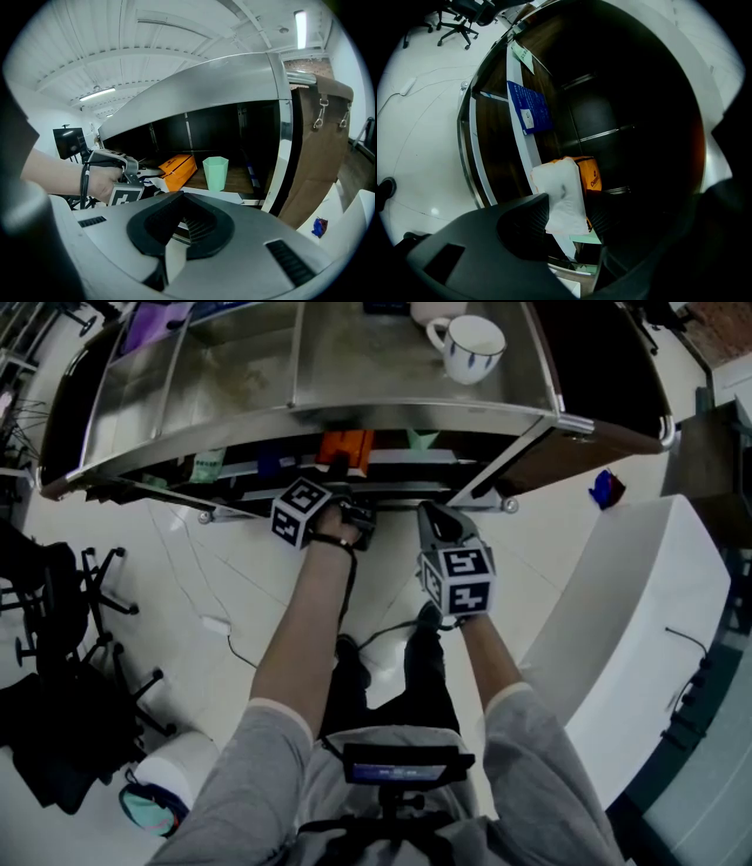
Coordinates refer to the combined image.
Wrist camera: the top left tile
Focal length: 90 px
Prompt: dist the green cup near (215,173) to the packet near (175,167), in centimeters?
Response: 13.2 centimetres

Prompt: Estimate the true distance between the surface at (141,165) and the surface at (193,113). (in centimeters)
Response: 50.3 centimetres

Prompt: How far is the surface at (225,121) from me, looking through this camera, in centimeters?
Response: 51.5 centimetres

